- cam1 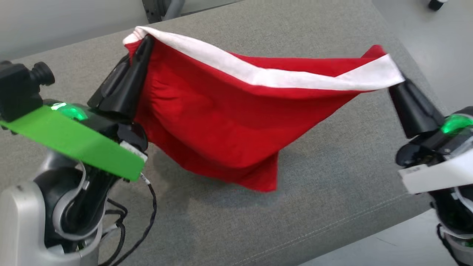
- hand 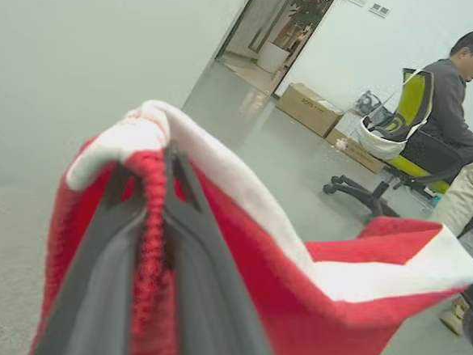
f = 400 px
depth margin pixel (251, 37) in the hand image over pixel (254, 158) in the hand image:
2.1 m
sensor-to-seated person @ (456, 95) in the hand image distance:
2.4 m
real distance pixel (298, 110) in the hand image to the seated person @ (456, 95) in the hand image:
1.7 m
